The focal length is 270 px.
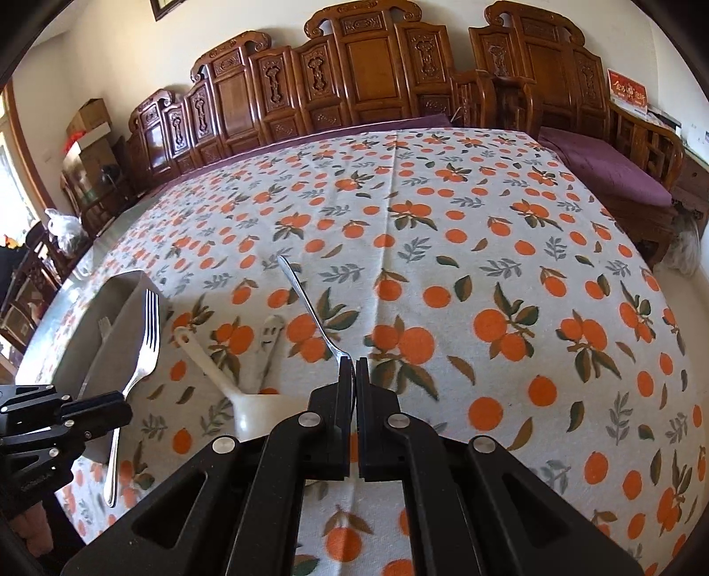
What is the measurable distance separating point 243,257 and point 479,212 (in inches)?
10.30

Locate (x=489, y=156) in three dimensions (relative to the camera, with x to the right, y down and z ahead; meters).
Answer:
(0.218, -0.229, 0.354)

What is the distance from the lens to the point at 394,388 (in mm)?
159

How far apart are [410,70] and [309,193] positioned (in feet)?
3.231

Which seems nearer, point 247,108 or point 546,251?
point 546,251

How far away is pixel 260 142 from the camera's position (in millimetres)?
1156

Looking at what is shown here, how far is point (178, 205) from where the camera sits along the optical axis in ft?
1.680

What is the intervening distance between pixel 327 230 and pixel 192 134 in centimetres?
154.4

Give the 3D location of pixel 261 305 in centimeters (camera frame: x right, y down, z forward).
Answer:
(-8.0, 0.5, 23.0)

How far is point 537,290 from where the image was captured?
0.179 m

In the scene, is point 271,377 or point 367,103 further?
point 367,103

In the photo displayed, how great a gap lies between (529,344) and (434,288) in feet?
0.275

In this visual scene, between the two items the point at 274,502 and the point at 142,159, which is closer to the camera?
the point at 274,502

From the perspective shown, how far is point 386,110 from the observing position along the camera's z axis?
37.99 inches

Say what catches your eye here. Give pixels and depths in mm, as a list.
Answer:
- orange-print tablecloth (488,266): 206 mm
- metal spoon (306,301): 221 mm

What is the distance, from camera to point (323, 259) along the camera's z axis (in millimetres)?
253

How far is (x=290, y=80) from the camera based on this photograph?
37.08 inches

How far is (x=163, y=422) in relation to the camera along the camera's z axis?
16.6cm
